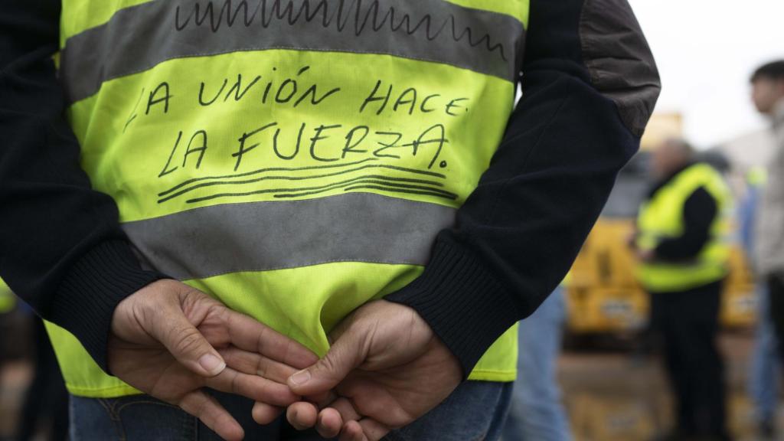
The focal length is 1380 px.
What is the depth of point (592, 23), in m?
1.337
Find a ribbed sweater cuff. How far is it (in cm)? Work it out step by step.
Position in the image: (460, 302)
Endpoints: (429, 262), (491, 343)
Size in pixels = sqrt((491 - 429)**2 + (343 - 262)**2) = 102 px
True size ~ 9.0 cm
Distance = focal length * true size / size in pixels = 1380 * 9.0 / 102 = 121.8 cm
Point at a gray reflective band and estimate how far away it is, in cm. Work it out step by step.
Position in the image: (290, 235)
Endpoints: (135, 245), (452, 223)
Size in pixels = sqrt((452 - 135)**2 + (245 - 223)**2) = 318 px
True size ~ 28.4 cm
Distance = focal length * true size / size in pixels = 1380 * 28.4 / 318 = 123.2 cm
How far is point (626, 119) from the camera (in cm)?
131.7
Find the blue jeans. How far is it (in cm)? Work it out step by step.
Position in the image: (177, 426)
Endpoints: (70, 422), (503, 416)
Size in pixels = sqrt((503 - 70)**2 + (422 - 416)**2) = 433 px
True size ~ 40.5 cm
Distance = focal length * true size / size in pixels = 1380 * 40.5 / 433 = 129.1 cm
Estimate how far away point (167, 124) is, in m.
1.271
